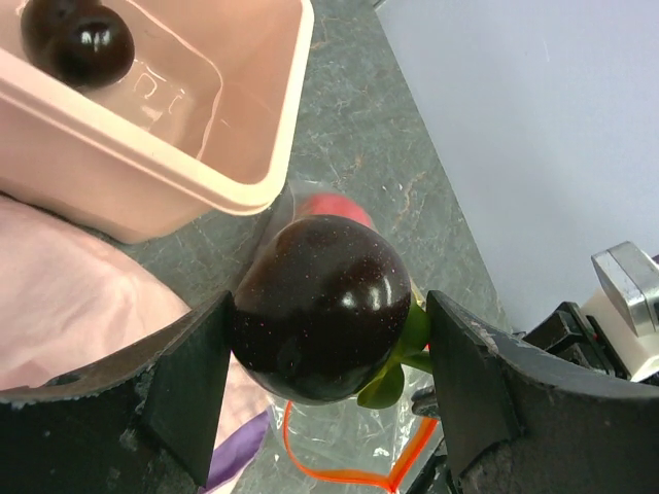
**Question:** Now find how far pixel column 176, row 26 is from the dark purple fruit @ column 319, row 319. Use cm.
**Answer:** roughly 32.2 cm

